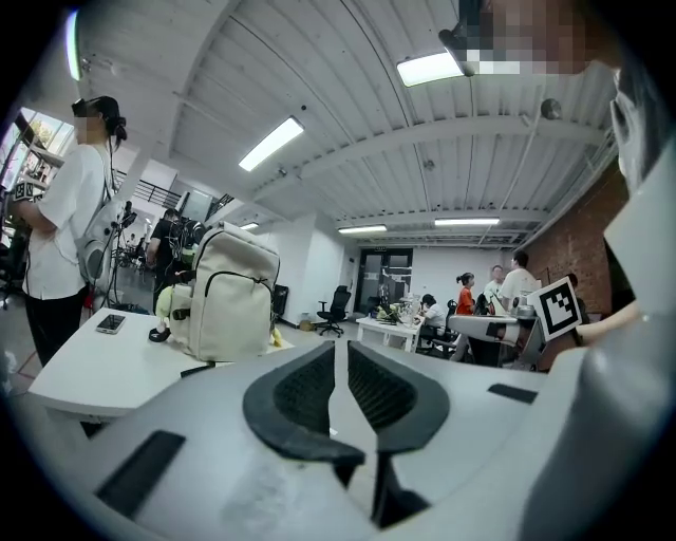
**Camera-wise, point [314, 188] or point [210, 348], which is closer?**
Point [210, 348]

**is point [326, 167] further away than 4.3 m from cam
Return a boolean.**
False

**Where in the image can you see any zipper? Write 'skip' for anything that's not in the picture.**
[240, 276]

